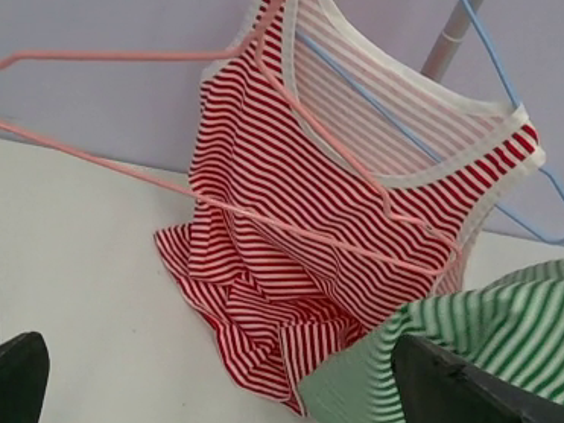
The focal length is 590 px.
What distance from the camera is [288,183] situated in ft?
2.098

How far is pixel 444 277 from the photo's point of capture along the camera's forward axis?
21.89 inches

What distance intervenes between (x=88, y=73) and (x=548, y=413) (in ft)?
2.454

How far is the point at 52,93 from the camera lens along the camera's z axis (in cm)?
77.2

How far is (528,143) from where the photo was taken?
48.3 cm

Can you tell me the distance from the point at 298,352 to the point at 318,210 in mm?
166

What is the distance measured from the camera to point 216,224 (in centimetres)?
71.6

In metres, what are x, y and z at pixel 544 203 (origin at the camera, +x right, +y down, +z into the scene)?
(0.396, -0.010, 0.934)

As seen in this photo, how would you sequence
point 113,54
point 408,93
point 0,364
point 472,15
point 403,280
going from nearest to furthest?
point 0,364, point 472,15, point 408,93, point 403,280, point 113,54

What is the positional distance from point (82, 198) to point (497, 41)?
55.2cm

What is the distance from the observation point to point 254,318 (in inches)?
27.40

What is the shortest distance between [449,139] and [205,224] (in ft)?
1.020

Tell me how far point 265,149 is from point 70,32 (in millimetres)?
288

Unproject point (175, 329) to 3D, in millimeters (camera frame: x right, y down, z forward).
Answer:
(-127, 140, 689)

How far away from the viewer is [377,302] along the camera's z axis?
632 millimetres

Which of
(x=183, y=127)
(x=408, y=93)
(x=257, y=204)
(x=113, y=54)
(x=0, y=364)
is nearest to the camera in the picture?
(x=0, y=364)

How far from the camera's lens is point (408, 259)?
588 mm

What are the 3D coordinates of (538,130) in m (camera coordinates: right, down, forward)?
(0.341, -0.106, 0.832)

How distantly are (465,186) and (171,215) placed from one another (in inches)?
16.64

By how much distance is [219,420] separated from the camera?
626mm

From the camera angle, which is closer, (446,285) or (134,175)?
(446,285)

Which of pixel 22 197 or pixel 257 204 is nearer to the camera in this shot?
pixel 257 204

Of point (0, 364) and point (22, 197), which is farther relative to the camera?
point (22, 197)
